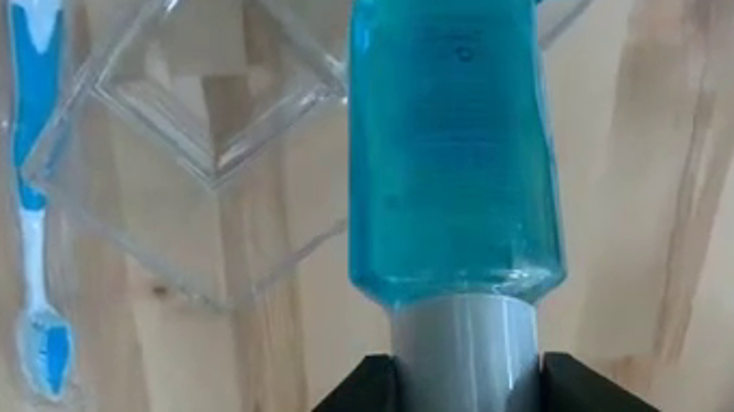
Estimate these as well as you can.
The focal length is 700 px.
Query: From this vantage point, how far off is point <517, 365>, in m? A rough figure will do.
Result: Looks like 0.10 m.
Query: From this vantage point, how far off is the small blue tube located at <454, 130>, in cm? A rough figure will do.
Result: 11 cm.
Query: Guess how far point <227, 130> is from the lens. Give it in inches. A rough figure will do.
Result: The depth is 9 in.
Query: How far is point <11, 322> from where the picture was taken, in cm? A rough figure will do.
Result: That's 24 cm.
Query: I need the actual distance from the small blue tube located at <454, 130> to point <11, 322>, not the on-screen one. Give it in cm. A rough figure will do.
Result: Best guess: 19 cm.
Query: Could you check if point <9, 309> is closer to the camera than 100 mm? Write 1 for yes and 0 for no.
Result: 0
